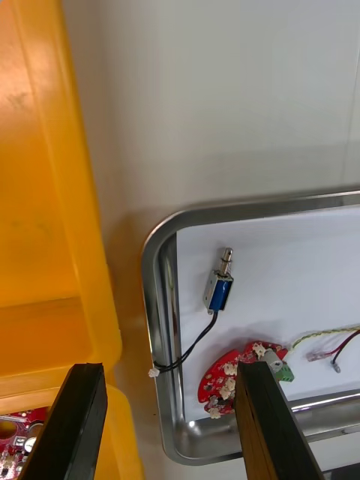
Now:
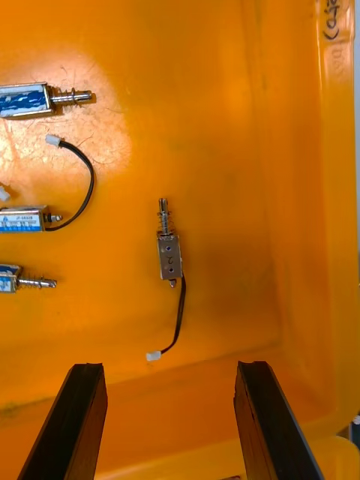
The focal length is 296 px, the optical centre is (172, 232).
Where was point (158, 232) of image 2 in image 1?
out of view
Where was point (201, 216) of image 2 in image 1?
out of view
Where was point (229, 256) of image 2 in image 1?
[24, 191]
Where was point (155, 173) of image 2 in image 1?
out of view
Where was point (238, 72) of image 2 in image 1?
out of view
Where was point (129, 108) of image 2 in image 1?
out of view
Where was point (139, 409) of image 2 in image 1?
out of view
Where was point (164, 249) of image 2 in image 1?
out of view
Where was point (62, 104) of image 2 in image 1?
out of view
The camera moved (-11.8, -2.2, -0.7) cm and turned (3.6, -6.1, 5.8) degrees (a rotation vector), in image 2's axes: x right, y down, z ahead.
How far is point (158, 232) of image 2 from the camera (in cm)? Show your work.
Same point in image 1: out of view, so can't triangulate
Estimated depth ≈ 19.3 cm
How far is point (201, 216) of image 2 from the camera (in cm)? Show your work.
Same point in image 1: out of view, so can't triangulate
Estimated depth ≈ 20.0 cm
